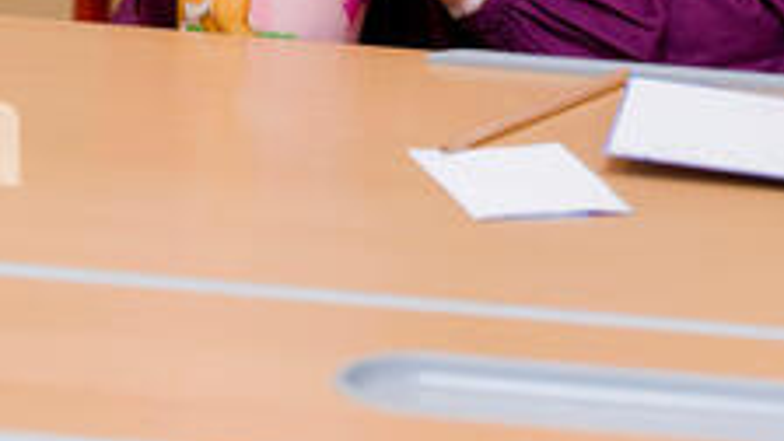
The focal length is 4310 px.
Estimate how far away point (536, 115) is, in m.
2.15
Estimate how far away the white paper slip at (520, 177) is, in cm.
206.0
